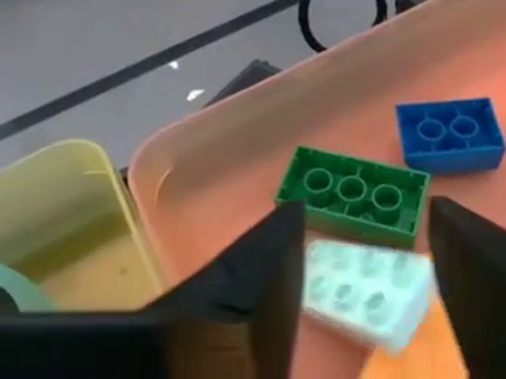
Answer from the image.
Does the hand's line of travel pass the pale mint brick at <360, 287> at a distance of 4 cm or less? No.
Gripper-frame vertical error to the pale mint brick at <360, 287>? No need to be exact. Down 0.06 m.
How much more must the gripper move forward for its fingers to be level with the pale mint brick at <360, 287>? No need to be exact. About 0.04 m.
